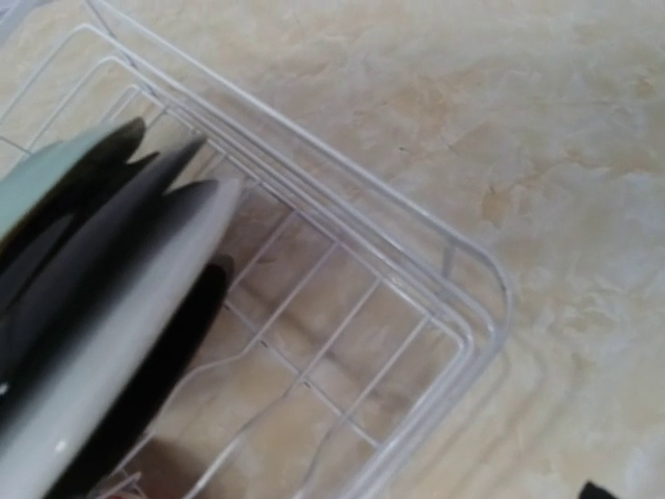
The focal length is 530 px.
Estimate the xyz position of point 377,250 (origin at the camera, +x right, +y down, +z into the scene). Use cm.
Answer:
(2.7, 0.0, 28.6)

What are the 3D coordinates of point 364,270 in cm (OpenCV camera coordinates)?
(2.0, 1.1, 28.5)

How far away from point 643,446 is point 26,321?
0.848 ft

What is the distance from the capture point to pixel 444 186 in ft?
0.94

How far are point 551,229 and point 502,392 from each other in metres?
0.09

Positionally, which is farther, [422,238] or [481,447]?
[422,238]

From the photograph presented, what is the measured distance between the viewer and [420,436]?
253mm

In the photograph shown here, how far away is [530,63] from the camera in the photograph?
292 mm

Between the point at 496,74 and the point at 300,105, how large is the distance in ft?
0.40

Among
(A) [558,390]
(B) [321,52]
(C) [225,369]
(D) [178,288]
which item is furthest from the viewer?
(B) [321,52]

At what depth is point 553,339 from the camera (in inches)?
9.77

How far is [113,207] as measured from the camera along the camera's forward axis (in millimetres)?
151

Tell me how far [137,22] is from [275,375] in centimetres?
30.3

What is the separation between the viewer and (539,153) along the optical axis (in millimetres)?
276

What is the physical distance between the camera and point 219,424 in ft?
0.93

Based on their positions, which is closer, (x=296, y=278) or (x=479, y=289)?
(x=479, y=289)

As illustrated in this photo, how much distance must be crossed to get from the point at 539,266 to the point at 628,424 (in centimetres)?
8.9

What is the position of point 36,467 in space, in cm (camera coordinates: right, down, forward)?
(-6.7, 5.0, 10.8)

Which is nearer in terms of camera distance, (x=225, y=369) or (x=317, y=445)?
(x=317, y=445)

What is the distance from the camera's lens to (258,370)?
28.5 centimetres

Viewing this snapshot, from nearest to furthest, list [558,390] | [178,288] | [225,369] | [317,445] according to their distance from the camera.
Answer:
1. [178,288]
2. [558,390]
3. [317,445]
4. [225,369]

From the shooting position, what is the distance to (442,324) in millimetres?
266

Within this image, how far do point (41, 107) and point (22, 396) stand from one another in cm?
36.0
